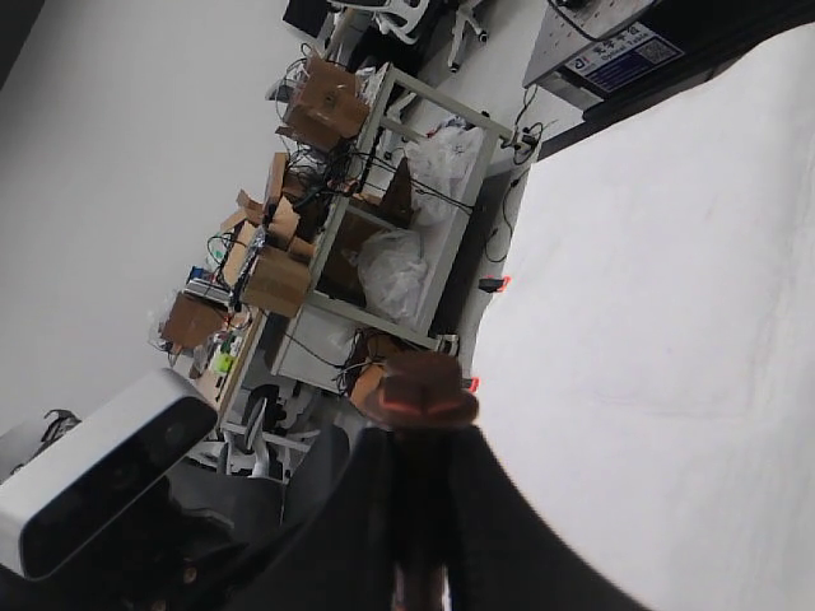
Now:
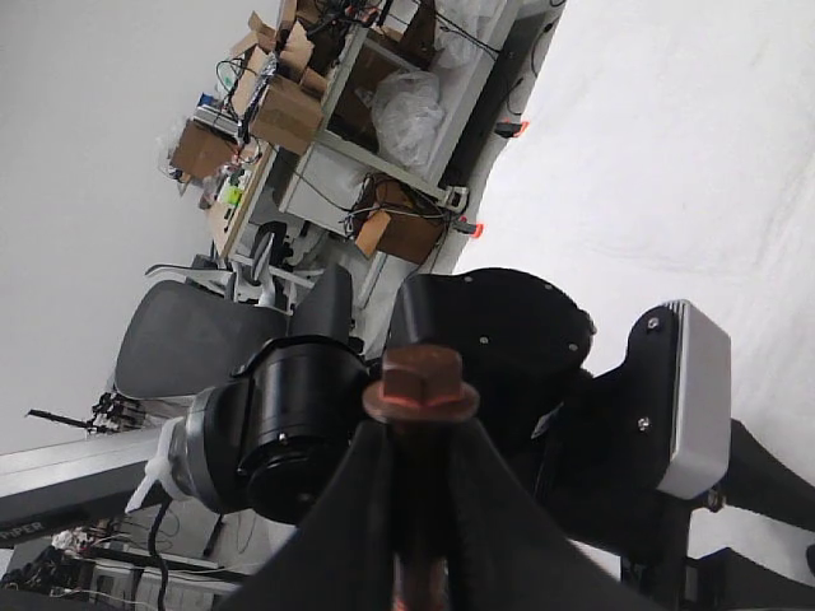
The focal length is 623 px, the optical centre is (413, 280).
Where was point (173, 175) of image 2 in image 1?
[164, 347]
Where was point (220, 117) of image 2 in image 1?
[211, 288]
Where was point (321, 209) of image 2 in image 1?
[313, 368]
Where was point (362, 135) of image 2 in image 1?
[349, 292]
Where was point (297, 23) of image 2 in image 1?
[283, 198]
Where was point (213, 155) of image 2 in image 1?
[204, 325]
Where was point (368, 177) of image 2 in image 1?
[358, 332]
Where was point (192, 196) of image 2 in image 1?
[183, 366]
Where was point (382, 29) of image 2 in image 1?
[362, 196]
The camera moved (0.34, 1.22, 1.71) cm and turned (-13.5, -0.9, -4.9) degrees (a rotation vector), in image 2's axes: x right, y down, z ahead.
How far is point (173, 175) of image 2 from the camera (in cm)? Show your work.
Same point in image 1: (164, 347)
Lens distortion: small
Corrected for the turn = (164, 347) rotated by (13.5, 0.9, 4.9) degrees = (175, 179)
Disparity in y = 179 - 175 = 4 px, too small to triangulate
Depth: about 387.6 cm
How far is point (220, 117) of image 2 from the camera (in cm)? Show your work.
Same point in image 1: (211, 288)
Lens distortion: small
Corrected for the turn = (211, 288) rotated by (13.5, 0.9, 4.9) degrees = (223, 122)
Disparity in y = 122 - 117 = 5 px, too small to triangulate
Depth: about 343.1 cm
